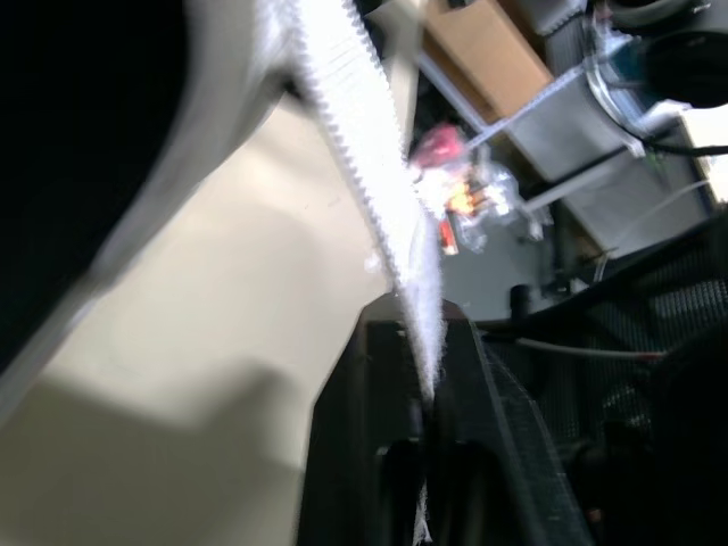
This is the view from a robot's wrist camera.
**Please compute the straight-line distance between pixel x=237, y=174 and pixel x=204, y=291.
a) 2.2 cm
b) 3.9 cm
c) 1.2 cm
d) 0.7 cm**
b

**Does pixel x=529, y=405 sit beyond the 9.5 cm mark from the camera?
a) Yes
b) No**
b

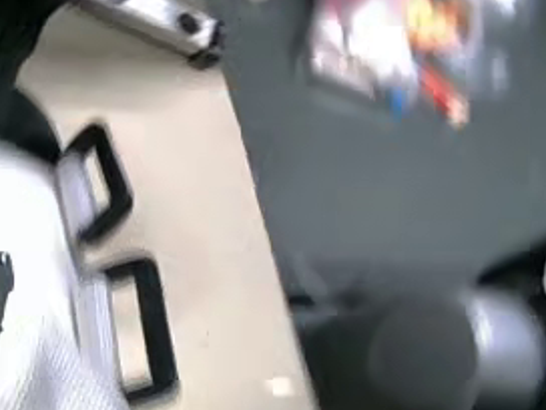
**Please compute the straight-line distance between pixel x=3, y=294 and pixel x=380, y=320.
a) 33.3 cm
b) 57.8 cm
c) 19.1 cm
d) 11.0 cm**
a

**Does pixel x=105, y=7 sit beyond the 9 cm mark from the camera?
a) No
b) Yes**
b

